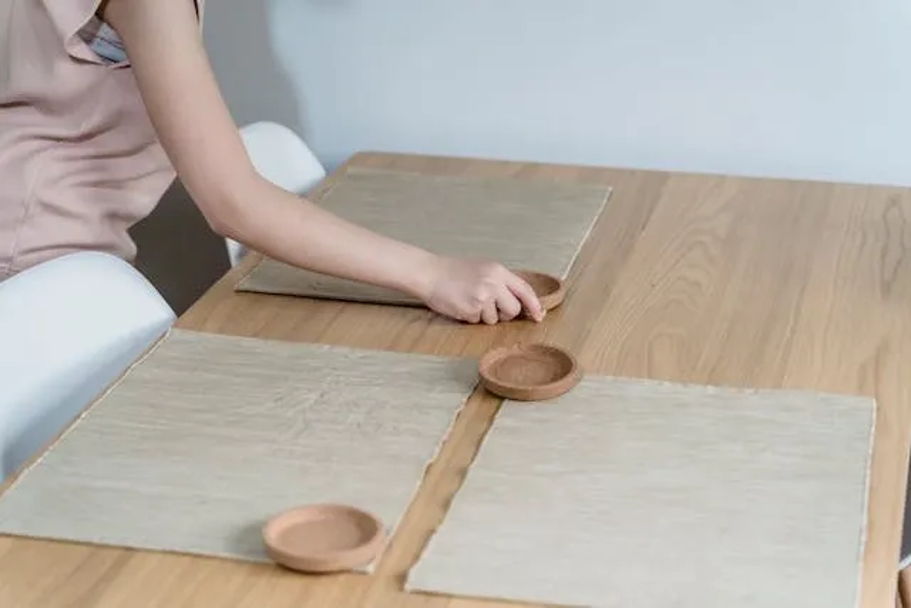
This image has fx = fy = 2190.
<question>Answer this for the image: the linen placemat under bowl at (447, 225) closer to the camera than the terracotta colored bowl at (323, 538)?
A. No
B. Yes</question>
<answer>A.</answer>
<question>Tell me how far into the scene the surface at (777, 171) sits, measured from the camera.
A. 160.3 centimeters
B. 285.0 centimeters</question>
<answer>B.</answer>
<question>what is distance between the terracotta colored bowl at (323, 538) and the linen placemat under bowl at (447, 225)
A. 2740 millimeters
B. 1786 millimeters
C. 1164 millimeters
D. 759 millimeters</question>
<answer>D.</answer>
